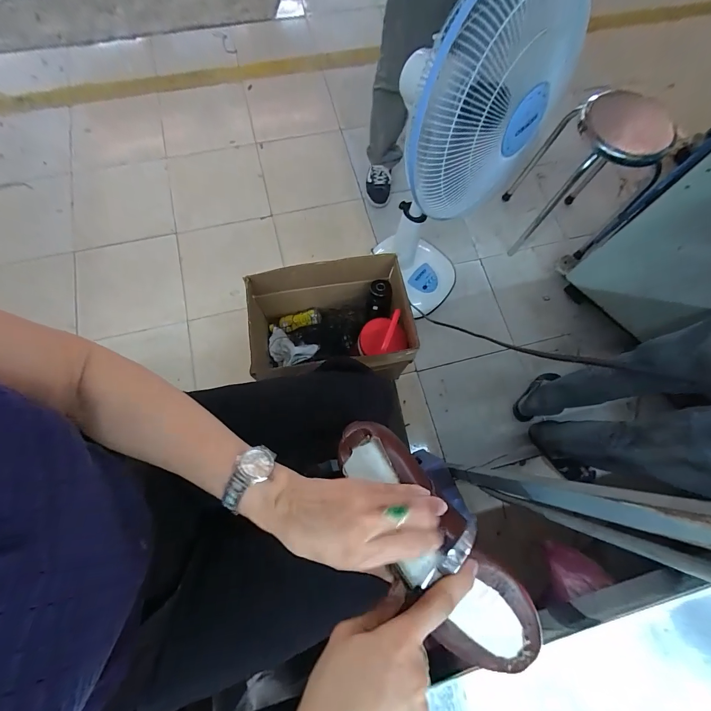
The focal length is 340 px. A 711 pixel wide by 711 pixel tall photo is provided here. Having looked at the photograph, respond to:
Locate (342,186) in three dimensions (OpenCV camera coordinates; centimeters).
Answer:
(-5.8, -75.1, 149.1)

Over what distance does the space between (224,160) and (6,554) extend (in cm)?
173.2

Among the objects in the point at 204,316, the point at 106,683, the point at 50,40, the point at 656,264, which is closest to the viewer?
the point at 106,683

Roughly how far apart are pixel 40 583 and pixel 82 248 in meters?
1.62

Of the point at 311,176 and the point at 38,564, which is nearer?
the point at 38,564

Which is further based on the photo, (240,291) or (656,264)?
(240,291)

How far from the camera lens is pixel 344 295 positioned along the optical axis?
119.5 cm

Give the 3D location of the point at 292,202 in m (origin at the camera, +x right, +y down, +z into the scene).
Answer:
(-0.280, -0.677, 1.484)

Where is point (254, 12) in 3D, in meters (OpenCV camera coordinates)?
(-0.551, -1.863, 1.825)

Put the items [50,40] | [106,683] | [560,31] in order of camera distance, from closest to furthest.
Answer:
[106,683], [560,31], [50,40]

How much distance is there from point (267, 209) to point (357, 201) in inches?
15.59

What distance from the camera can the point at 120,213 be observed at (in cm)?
141.3

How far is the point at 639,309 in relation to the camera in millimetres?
1146

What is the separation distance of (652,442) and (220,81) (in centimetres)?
227.4

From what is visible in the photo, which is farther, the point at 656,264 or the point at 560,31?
the point at 656,264

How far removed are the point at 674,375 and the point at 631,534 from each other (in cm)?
65.5

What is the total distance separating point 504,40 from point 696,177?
0.69 meters

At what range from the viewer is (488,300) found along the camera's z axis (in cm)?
141.7

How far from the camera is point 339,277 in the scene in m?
1.06

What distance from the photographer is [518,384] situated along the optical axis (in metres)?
1.23

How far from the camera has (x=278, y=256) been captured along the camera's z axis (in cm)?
142.3

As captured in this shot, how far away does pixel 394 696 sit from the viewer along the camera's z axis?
20.4cm

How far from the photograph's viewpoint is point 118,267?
138.2 cm
